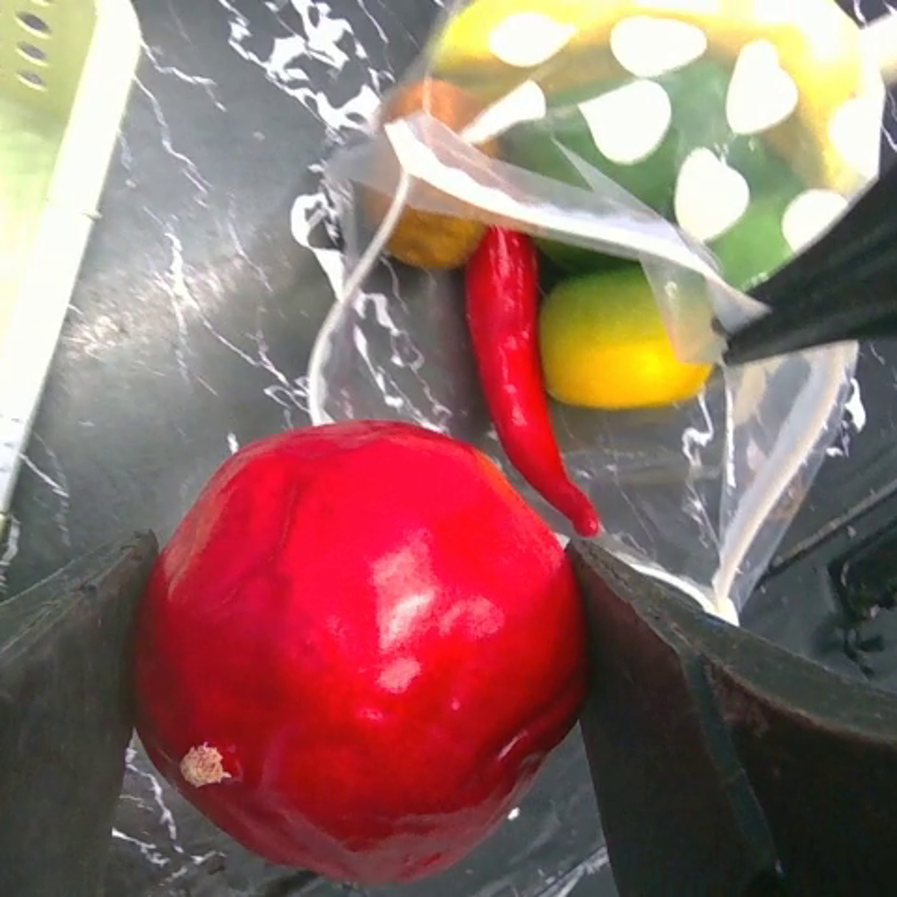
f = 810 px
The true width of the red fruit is six centimetres.
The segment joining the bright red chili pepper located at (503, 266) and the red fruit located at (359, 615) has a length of twenty-five centimetres.
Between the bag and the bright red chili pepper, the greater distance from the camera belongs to the bright red chili pepper.
